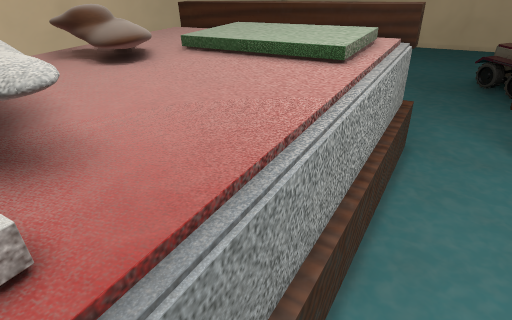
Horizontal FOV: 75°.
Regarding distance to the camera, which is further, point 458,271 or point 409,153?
point 409,153

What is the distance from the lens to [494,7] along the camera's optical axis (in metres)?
3.01

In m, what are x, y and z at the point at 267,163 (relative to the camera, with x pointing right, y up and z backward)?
(0.018, -0.005, -0.512)

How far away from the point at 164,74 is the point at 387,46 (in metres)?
0.76

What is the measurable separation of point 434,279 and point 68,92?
105.3 cm

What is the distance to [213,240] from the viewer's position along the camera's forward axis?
371 millimetres

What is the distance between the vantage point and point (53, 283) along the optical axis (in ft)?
0.98

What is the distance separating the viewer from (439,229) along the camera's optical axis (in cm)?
105.5

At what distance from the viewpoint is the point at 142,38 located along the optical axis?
1038 mm

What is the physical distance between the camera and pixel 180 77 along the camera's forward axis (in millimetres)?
898

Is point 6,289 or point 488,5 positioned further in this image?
point 488,5

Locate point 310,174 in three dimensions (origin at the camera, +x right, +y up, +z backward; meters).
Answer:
(0.094, -0.025, -0.577)

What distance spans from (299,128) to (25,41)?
6.090 ft

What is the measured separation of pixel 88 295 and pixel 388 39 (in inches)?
51.65

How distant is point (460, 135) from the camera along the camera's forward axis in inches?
64.27

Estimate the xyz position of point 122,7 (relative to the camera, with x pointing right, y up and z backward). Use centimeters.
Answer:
(-88.9, 101.6, -221.9)

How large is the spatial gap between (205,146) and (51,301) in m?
0.30

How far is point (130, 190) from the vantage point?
428 mm

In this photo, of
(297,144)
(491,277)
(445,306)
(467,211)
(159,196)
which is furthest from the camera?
(467,211)

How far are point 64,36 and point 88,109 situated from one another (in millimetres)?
1582

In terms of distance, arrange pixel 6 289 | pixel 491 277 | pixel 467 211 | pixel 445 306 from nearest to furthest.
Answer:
1. pixel 6 289
2. pixel 445 306
3. pixel 491 277
4. pixel 467 211

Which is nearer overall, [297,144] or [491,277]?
[297,144]

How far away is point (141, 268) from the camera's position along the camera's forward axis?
0.32 metres
